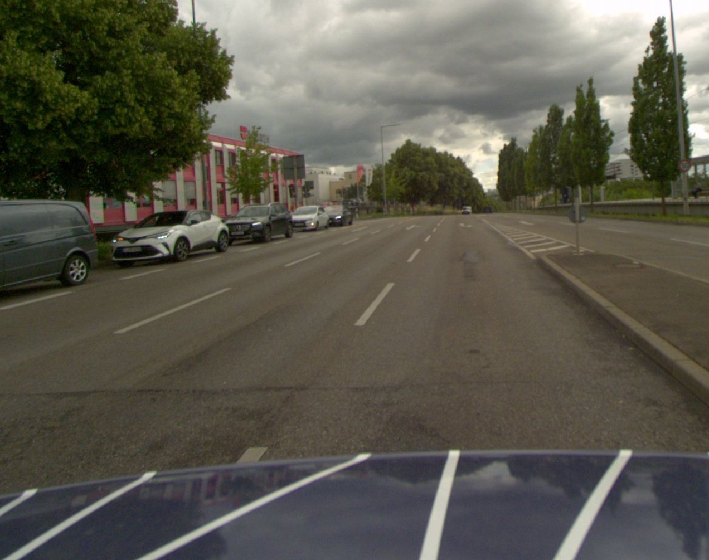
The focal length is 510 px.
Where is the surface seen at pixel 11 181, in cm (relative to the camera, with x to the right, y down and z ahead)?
(-929, -290, 1617)

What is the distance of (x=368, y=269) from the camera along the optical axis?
39.8 feet

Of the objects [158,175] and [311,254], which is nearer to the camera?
[311,254]

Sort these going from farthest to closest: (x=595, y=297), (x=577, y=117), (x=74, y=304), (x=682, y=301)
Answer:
(x=577, y=117) → (x=74, y=304) → (x=595, y=297) → (x=682, y=301)

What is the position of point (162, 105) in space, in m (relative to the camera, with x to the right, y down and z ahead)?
(-5.45, -5.18, 15.69)

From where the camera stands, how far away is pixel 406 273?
36.6 ft

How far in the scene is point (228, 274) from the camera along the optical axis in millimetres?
12971

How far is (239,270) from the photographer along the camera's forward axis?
1347 centimetres

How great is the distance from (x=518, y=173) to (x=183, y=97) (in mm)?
51841

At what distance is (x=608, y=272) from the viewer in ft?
29.1

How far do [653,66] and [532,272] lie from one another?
64.6ft

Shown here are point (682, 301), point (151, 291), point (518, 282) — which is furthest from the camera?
point (151, 291)

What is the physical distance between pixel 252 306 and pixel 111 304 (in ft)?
8.96

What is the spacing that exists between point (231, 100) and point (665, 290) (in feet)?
54.5

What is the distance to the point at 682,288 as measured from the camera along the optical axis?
7.00 metres

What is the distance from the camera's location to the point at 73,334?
7.97m

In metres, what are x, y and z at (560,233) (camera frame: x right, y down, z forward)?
(8.35, -1.78, 19.23)

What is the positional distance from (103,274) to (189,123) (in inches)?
201

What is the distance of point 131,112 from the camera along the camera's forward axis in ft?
50.9

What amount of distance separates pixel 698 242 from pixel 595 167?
21456 millimetres

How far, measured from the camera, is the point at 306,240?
22617 mm

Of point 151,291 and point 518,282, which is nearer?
point 518,282

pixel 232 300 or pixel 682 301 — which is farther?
pixel 232 300
